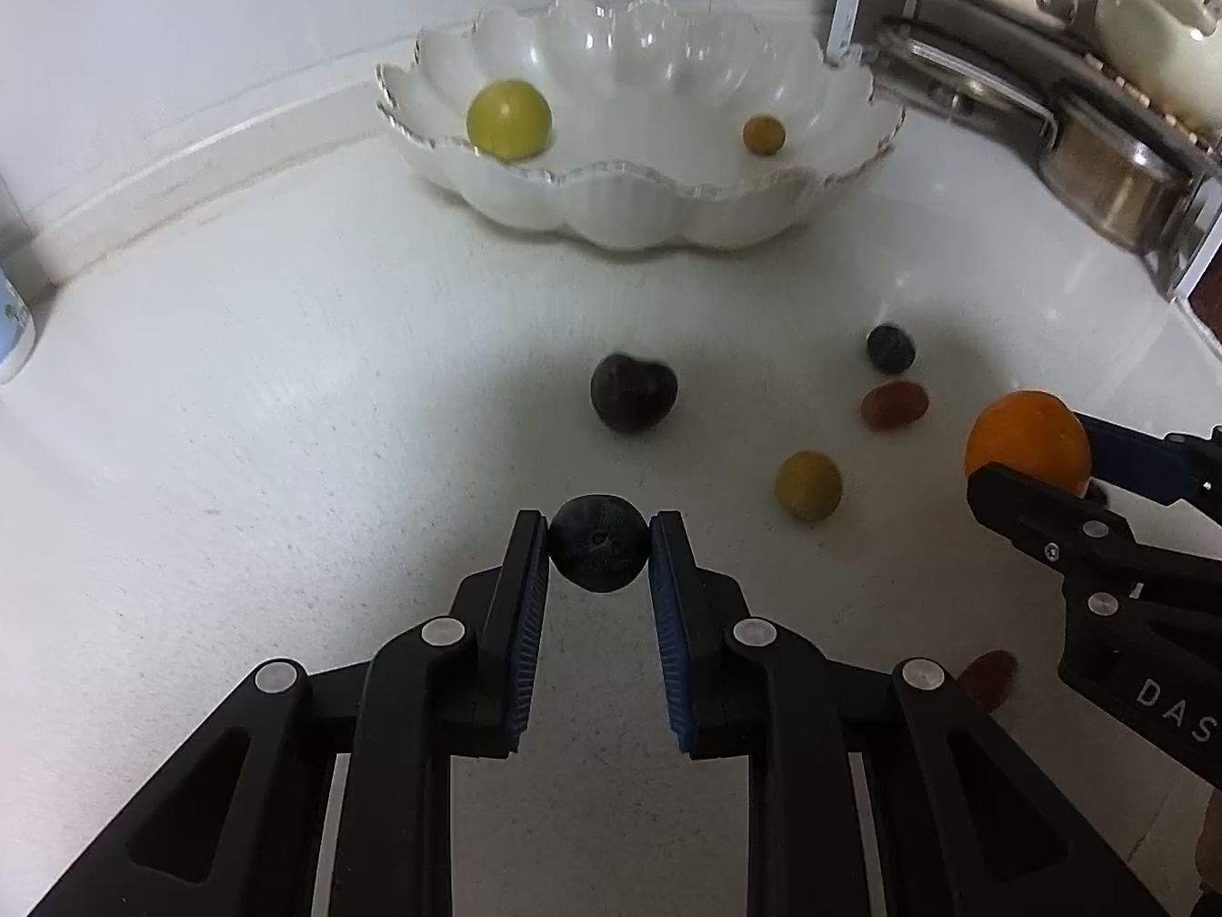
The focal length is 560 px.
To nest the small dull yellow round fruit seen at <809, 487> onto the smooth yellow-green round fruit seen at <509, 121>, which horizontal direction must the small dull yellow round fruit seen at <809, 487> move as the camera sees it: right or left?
left
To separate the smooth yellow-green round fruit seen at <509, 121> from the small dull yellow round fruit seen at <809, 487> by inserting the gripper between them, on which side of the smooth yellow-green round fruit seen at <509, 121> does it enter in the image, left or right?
right
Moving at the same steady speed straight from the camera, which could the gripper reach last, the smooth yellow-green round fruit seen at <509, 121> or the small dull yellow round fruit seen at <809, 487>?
the smooth yellow-green round fruit
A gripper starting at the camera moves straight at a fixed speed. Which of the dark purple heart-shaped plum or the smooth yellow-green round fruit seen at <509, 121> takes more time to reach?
the smooth yellow-green round fruit
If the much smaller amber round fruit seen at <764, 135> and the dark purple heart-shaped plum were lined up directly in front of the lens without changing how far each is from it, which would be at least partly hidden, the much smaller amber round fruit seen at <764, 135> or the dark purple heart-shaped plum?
the much smaller amber round fruit
